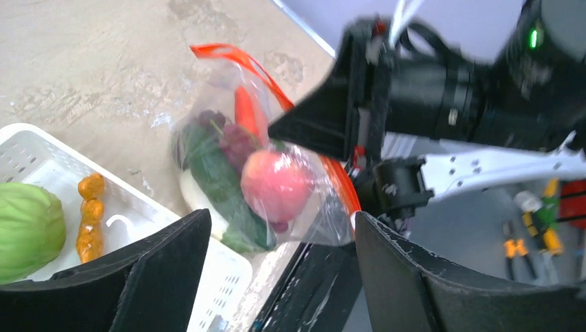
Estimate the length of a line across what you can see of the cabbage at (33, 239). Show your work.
Physical span ~ 8.4 cm
Edges: (33, 185), (33, 272)
Span in the image = 272 - 185 = 87 px
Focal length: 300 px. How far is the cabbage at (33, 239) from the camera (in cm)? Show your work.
Distance from the camera = focal length * physical span / span in the image = 300 * 8.4 / 87 = 29.0 cm
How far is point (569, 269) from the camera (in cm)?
74.2
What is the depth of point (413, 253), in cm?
9.1
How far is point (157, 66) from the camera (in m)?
0.465
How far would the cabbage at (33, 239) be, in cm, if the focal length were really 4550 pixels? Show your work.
Distance from the camera = focal length * physical span / span in the image = 4550 * 8.4 / 87 = 439.3 cm
